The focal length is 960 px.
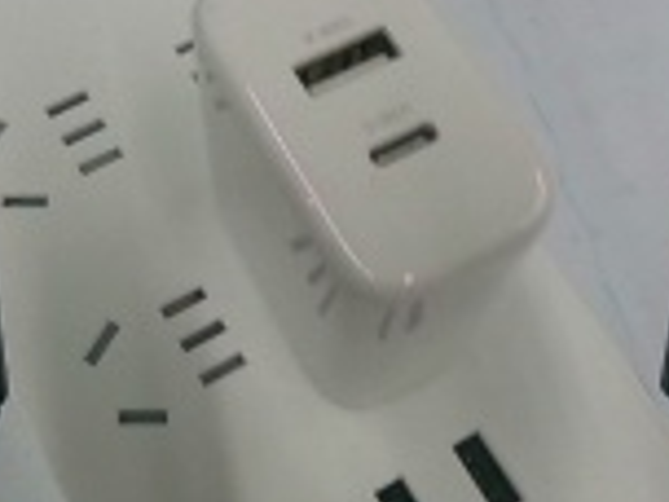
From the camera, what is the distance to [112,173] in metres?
0.159

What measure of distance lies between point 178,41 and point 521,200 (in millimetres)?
85

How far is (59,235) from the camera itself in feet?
0.505

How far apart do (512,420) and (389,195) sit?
56mm

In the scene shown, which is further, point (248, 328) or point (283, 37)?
point (248, 328)

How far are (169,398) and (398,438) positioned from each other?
0.036 m

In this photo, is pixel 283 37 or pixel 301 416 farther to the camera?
pixel 301 416

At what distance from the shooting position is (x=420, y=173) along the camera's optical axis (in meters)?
0.108

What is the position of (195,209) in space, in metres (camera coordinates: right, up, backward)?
(-0.023, 0.007, -0.158)

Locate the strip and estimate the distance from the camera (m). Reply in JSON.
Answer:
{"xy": [55, 103], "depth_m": 0.164}

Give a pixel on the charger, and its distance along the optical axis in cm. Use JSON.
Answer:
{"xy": [371, 173], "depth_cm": 10.8}

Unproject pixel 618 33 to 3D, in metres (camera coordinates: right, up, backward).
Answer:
(0.061, 0.047, -0.216)

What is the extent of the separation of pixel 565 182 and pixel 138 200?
90mm

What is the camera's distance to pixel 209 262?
6.09 inches

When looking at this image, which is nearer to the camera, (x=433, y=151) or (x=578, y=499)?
(x=433, y=151)

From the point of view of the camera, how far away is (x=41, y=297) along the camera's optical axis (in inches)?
5.90

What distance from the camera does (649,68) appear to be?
213 millimetres

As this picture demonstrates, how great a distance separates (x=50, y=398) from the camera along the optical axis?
0.144 metres

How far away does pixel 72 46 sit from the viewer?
0.552ft
